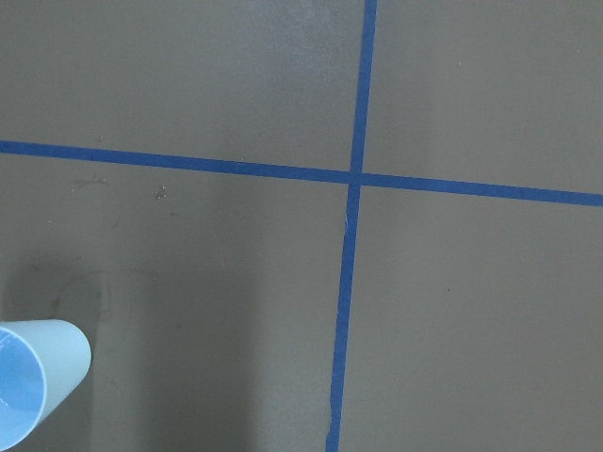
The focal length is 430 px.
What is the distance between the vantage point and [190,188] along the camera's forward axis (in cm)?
34.7

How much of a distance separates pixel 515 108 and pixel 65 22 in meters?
0.37

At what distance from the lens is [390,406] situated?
13.53 inches

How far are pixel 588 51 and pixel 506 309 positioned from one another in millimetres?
223

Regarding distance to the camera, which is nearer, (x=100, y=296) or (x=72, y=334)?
(x=72, y=334)

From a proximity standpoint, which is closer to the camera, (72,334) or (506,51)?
(72,334)

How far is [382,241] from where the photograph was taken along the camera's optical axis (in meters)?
0.35

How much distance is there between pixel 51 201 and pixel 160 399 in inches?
7.04

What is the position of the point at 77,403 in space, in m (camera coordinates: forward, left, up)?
(0.340, 0.176, -0.141)

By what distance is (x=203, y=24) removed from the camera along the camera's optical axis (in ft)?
1.16

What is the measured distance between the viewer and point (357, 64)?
0.35 metres

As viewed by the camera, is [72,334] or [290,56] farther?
[290,56]

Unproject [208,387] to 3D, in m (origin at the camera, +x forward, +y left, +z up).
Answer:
(0.341, 0.073, -0.128)

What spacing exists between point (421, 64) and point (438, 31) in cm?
3.1

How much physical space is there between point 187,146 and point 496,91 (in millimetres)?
254

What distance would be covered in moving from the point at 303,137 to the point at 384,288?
5.42 inches

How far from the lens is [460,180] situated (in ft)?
1.15

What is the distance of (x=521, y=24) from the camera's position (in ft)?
1.17

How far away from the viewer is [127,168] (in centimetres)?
34.7

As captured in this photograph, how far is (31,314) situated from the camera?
0.34 metres

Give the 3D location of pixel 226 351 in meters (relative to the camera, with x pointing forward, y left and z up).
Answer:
(0.342, 0.059, -0.100)
